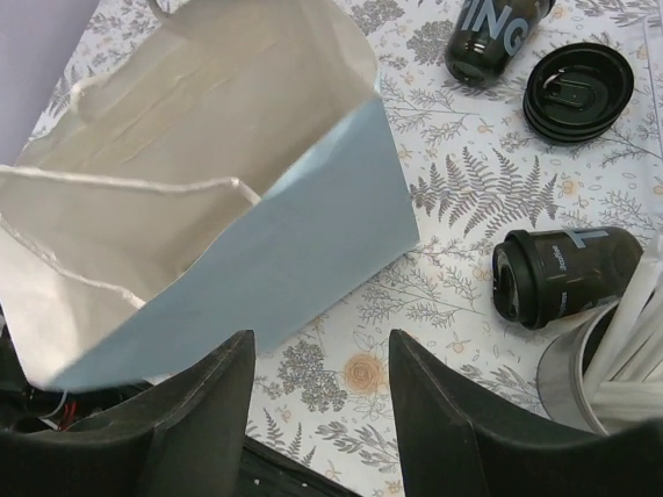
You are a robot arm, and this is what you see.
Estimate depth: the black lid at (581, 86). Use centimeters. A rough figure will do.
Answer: 44 cm
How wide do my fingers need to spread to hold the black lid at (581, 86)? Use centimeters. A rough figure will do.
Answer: 9 cm
